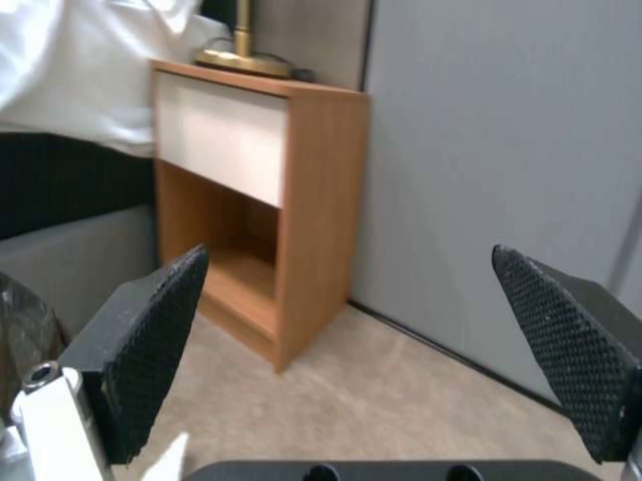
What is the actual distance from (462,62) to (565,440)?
610 mm

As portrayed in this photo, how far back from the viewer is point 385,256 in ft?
2.766

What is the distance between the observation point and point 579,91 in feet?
1.859

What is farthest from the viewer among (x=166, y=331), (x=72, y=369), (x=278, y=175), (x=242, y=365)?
(x=242, y=365)

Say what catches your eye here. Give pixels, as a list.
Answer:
- nightstand [268,200]

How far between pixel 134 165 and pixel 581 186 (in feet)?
3.038

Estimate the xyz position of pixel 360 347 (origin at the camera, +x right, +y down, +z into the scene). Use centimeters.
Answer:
(9.5, 19.5, 78.7)

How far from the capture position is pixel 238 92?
0.567 metres

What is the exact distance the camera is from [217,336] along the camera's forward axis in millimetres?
759

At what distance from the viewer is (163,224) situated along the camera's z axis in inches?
31.85

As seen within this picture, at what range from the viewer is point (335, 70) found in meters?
0.808

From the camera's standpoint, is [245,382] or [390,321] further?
[390,321]

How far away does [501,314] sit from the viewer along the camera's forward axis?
718 mm

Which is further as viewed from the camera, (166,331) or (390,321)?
(390,321)

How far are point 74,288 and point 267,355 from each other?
16.34 inches

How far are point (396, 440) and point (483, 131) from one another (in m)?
0.487

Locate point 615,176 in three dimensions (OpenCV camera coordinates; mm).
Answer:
(519, -84, 565)

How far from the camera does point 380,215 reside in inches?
32.49
